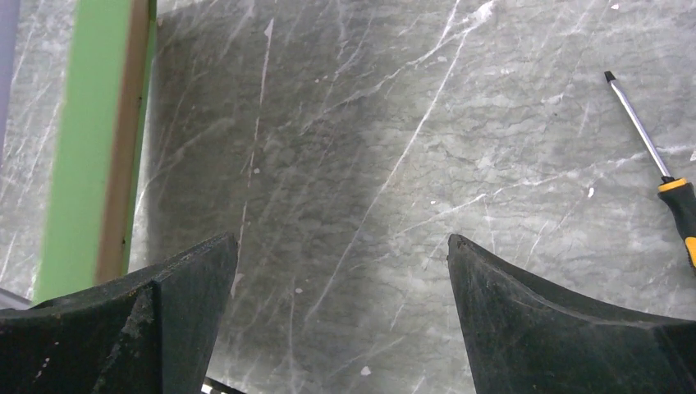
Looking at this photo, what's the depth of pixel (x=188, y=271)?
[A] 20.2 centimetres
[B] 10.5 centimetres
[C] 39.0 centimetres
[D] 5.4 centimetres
B

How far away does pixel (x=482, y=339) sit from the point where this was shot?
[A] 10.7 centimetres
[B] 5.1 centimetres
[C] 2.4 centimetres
A

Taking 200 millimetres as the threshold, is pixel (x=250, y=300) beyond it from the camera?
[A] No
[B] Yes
B

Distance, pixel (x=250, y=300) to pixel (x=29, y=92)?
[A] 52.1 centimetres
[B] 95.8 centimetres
A

